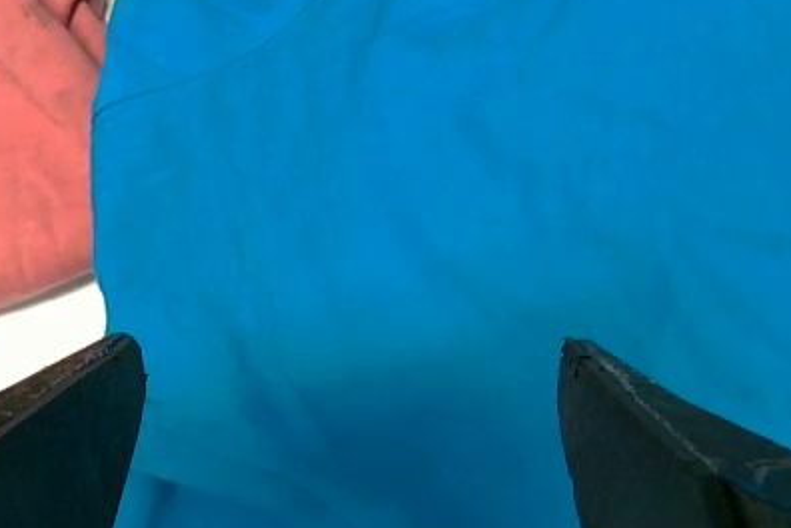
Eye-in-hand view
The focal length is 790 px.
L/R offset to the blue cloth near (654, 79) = Right: 10 cm
